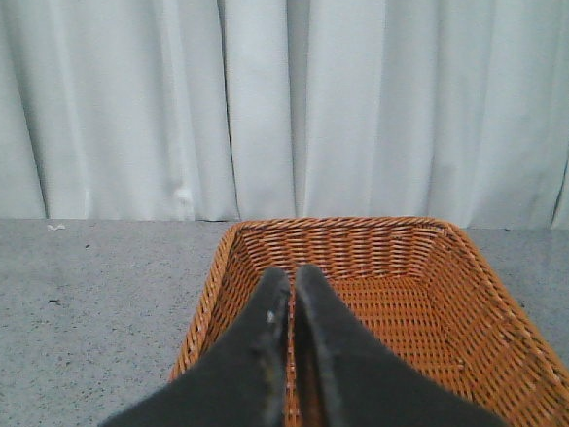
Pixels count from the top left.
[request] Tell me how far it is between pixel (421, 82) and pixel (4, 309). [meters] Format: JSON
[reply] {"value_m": 0.536}
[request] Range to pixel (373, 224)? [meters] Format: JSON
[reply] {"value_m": 0.511}
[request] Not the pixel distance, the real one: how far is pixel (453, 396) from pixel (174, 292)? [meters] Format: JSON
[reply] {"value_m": 0.484}
